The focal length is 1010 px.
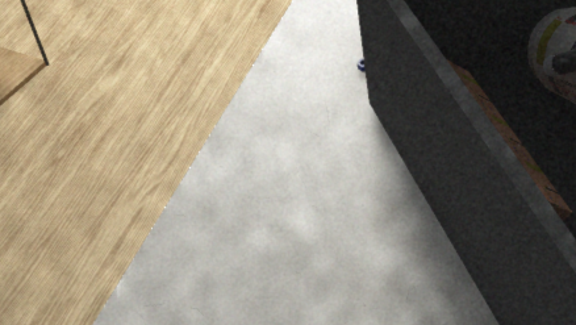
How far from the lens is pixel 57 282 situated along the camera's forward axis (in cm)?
190.4

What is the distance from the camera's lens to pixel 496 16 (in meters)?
0.90

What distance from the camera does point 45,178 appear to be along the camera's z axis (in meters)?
2.12

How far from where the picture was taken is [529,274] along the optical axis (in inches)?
24.74

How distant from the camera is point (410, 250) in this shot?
31.50 inches

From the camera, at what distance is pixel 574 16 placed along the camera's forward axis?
83.6 cm
